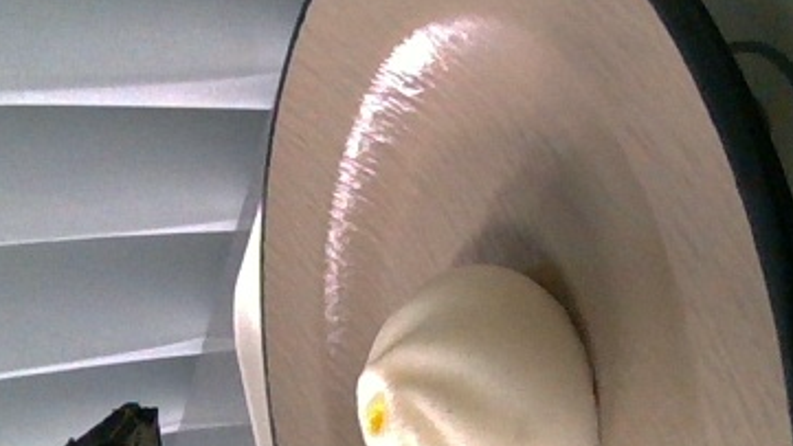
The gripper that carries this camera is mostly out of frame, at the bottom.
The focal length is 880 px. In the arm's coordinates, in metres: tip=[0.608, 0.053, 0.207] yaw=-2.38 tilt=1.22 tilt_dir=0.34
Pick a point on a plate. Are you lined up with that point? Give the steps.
Plate: pixel (515, 91)
Where the gripper would land if lowered straight down: (729, 398)
Gap right in the picture ≈ -0.072 m
Gap up in the picture ≈ 0.041 m
Picture right, in the arm's axes = (cos(yaw), sin(yaw)) = (cos(-2.38), sin(-2.38)) = (-0.724, -0.690)
Picture up, in the arm's axes = (-sin(yaw), cos(yaw)) = (0.690, -0.724)
Move = gap right × picture right + gap up × picture up = -0.072 × (-0.724, -0.690) + 0.041 × (0.690, -0.724) = (0.080, 0.020) m
New position = tip + move = (0.608, 0.053) + (0.080, 0.020) = (0.688, 0.073) m
Length of the move = √(0.080² + 0.020²) = 0.082 m
Lined up (within 0.02 m)? 0.082 ≥ 0.02, so no
